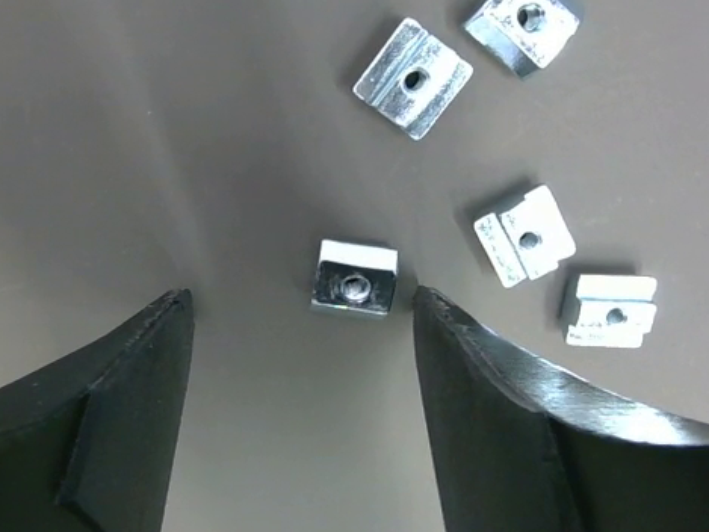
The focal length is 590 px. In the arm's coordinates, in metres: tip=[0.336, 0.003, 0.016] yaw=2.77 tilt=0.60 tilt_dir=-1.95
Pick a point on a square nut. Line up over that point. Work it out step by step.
Square nut: pixel (356, 280)
Going straight down, the gripper lands at: (301, 301)
Error right in the picture ≈ 0.013 m
Error up in the picture ≈ 0.007 m
Picture right, in the arm's axes = (cos(yaw), sin(yaw)) = (cos(2.77), sin(2.77)) = (-0.932, 0.363)
Picture up, in the arm's axes = (-sin(yaw), cos(yaw)) = (-0.363, -0.932)
Move = error right · picture right + error up · picture up = 0.013 · (-0.932, 0.363) + 0.007 · (-0.363, -0.932) = (-0.015, -0.002) m
Goal = tip + move = (0.336, 0.003) + (-0.015, -0.002) = (0.321, 0.001) m
Length of the move = √((-0.015)² + (-0.002)²) = 0.015 m
Lined up before moving (within 0.02 m)? 0.015 < 0.02, so yes
